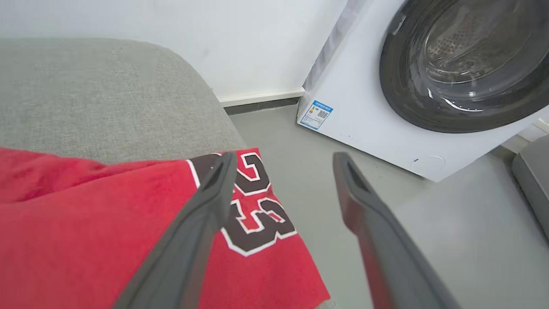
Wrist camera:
Operator: Work out how far the spot at [278, 97] is from the camera's viewpoint.
Robot: Looks like 0.803 metres.
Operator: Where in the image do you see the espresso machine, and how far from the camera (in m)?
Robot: I'd need a view that shows the espresso machine, and this one doesn't.
